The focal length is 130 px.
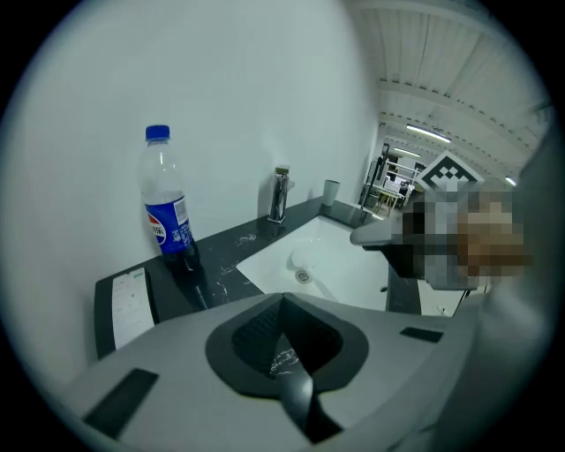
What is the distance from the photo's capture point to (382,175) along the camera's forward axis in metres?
3.25

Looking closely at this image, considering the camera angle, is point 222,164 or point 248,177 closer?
point 222,164

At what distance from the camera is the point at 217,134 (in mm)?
271

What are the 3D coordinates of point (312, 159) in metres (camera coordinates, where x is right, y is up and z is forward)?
(0.158, 0.368, 0.676)

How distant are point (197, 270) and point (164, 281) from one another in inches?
3.15

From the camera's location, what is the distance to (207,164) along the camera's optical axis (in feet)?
0.95

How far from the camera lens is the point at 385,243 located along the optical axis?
0.506 ft

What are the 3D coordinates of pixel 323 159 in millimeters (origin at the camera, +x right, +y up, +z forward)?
(251, 429, 779)

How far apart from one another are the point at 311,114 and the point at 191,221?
659 millimetres

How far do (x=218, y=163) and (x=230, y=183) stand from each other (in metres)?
0.07

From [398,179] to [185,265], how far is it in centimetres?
589.2

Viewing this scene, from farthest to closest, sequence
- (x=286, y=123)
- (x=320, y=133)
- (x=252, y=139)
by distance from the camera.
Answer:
(x=320, y=133) > (x=286, y=123) > (x=252, y=139)

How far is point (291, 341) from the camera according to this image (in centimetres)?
8.8

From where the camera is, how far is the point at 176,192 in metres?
0.18

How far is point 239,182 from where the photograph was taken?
39.2 centimetres

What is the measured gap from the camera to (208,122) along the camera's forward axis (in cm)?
23.9

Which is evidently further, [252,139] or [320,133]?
[320,133]

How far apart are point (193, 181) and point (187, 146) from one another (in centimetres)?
8.4

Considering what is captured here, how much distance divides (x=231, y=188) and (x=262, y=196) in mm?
144

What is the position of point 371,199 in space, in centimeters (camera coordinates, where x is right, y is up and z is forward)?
(275.9, 84.4, 375.3)

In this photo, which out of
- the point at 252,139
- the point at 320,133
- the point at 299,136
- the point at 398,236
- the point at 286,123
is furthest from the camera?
the point at 320,133

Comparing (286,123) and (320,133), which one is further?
(320,133)

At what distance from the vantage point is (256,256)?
36.3cm
